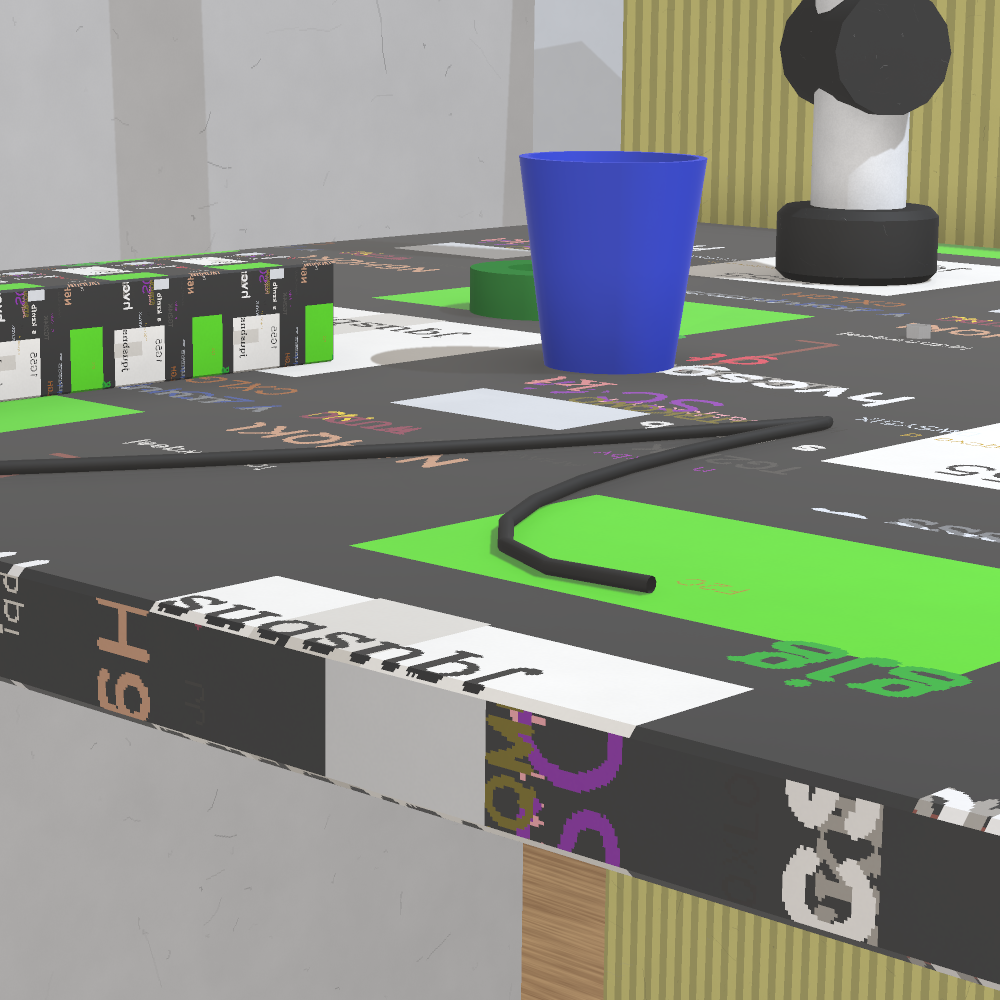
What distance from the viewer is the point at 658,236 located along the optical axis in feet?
3.005

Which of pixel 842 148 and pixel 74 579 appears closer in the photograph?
pixel 74 579

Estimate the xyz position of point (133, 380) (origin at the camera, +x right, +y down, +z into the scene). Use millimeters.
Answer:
(-127, -41, 888)

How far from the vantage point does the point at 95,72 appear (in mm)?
1380

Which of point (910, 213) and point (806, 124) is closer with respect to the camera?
point (910, 213)

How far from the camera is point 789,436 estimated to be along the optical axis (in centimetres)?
80.0

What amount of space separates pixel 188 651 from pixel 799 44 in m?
0.740

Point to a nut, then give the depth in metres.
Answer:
(918, 331), 1.030 metres

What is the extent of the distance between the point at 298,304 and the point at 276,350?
19 mm

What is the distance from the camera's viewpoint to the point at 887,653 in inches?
21.26

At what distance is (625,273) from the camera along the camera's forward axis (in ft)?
3.007

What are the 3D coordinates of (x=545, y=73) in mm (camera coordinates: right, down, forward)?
(73, -686, 4128)

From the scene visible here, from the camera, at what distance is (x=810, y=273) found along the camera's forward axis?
122.3cm

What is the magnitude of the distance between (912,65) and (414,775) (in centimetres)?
75.9

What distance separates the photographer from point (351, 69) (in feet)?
4.981

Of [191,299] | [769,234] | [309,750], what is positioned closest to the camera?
[309,750]

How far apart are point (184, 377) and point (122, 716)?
1.073 feet

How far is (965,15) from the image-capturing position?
140.8 cm
